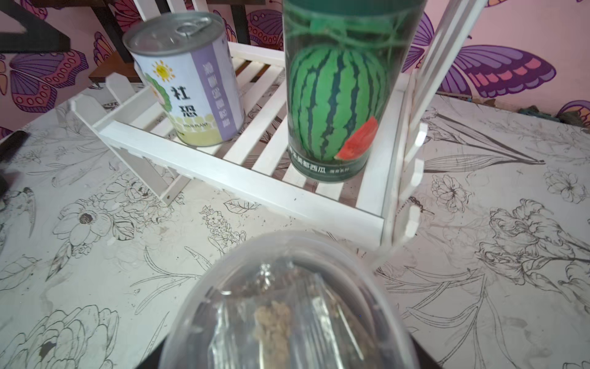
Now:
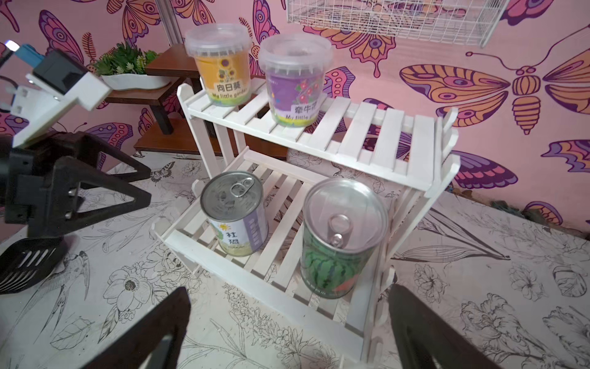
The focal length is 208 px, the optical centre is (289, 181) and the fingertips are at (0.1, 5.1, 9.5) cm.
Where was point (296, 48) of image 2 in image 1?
out of view
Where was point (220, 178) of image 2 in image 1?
[161, 21]
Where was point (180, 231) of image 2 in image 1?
[123, 124]
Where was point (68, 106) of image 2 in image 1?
out of view
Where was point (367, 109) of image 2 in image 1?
out of view
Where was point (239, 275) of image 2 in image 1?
[203, 162]
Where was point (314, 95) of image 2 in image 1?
out of view
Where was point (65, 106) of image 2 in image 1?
out of view
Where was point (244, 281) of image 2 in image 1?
[209, 168]
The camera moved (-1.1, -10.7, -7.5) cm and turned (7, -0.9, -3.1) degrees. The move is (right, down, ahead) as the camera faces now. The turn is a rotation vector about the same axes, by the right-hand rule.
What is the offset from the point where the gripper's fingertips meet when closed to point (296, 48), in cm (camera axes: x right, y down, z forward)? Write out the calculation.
Match in image 1: out of view, so can't triangulate
Depth by eye ≈ 19.7 cm
Right of the camera ≈ 0.7 cm
Down from the camera ≈ -11.7 cm
From the fingertips = (right, down, depth) − fingertips = (0.7, -11.7, 19.7) − (0.1, 5.1, 9.5) = (0.6, -16.8, 10.2) cm
Between the fingers? no
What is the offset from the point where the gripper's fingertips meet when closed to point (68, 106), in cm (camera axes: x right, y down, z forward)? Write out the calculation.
Match in image 1: out of view, so can't triangulate
Depth by eye ≈ 20.1 cm
Right of the camera ≈ -21.5 cm
Down from the camera ≈ -6.7 cm
From the fingertips = (right, down, depth) − fingertips = (-21.5, -6.7, 20.1) − (0.1, 5.1, 9.5) = (-21.6, -11.8, 10.6) cm
Between the fingers? no
